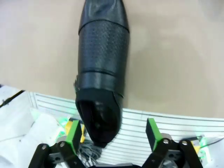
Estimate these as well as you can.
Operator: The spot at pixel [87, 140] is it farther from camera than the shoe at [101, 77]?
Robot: yes
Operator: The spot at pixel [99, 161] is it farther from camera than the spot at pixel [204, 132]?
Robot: yes
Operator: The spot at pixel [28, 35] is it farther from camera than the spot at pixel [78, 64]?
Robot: yes
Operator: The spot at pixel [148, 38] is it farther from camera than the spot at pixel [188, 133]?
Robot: no
